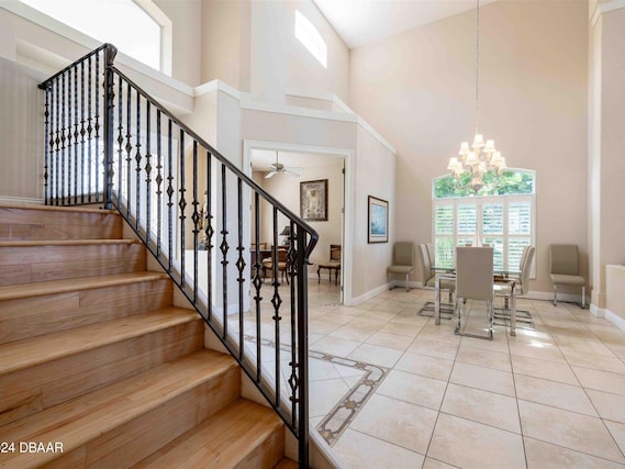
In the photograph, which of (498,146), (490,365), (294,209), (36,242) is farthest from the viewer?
(294,209)

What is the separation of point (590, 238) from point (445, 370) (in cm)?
417

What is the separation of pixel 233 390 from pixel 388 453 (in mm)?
917

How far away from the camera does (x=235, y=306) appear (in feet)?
13.4

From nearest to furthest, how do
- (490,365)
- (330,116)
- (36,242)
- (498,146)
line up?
(36,242), (490,365), (330,116), (498,146)

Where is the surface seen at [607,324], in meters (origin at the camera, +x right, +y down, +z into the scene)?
(3.92, 1.19, 3.75)

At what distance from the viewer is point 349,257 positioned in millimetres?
4831

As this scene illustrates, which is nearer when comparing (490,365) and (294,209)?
(490,365)

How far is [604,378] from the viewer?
2.36m

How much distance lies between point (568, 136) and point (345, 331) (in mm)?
5266

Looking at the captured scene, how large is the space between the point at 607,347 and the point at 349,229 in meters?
3.35

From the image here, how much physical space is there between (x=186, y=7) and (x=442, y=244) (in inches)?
243

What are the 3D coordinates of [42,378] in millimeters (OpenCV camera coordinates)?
(-960, 513, 1110)

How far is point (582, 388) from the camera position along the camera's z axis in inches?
87.2

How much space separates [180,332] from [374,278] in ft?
14.6

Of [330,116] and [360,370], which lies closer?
[360,370]

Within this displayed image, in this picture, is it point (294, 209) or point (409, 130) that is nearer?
point (409, 130)

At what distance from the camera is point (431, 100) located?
6324 millimetres

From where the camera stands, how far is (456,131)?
6042 millimetres

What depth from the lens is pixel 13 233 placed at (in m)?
1.76

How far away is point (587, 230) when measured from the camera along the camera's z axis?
4875 mm

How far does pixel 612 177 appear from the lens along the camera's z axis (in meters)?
3.98

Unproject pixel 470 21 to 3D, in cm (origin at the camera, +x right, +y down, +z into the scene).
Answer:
(329, -441, 600)
